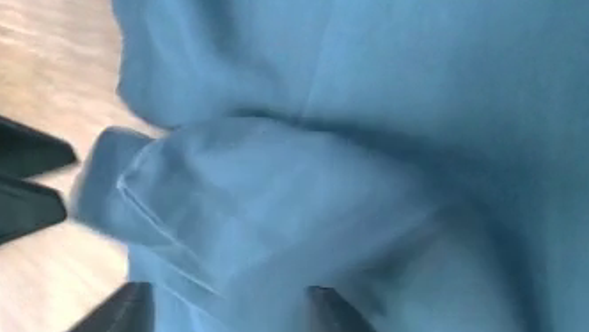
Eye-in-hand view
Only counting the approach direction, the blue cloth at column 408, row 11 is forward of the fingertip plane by 0.103 m.
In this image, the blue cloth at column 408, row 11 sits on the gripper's right.
